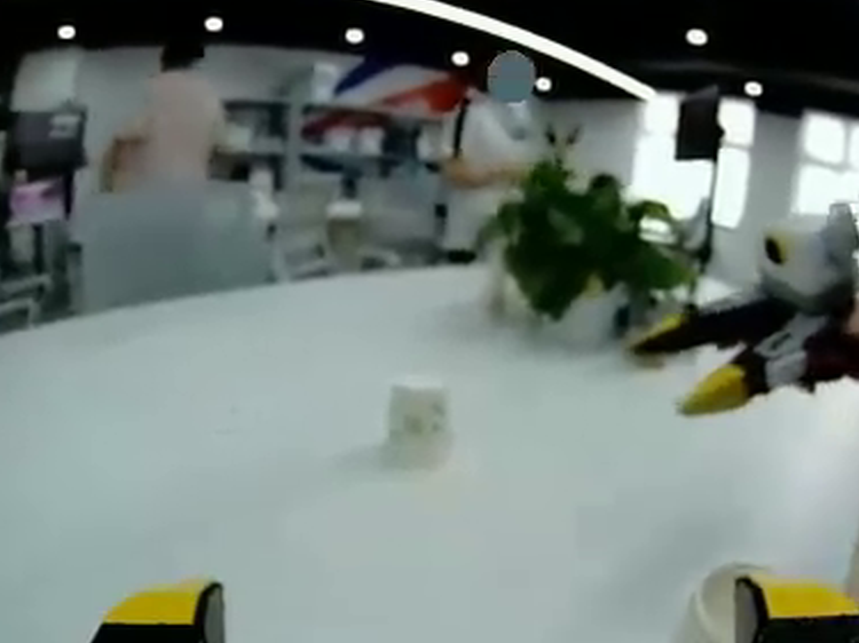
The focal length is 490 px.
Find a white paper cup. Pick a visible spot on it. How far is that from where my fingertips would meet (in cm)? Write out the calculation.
Where the fingertips would meet: pixel (458, 565), depth ~ 12.4 cm
White paper cup: pixel (415, 401), depth ~ 45.0 cm
Ahead = object depth - fingertip depth = 45.0 - 12.4 = 32.6 cm
Right of the fingertips ~ -4.5 cm
Down from the fingertips ~ -2.8 cm
Straight-line distance = sqrt(ahead**2 + right**2 + down**2) = sqrt(32.6**2 + (-4.5)**2 + (-2.8)**2) = 33.0 cm
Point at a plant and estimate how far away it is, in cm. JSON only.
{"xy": [573, 241], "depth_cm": 72.0}
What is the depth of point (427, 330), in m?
0.851
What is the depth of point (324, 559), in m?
0.343
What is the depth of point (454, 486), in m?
0.447
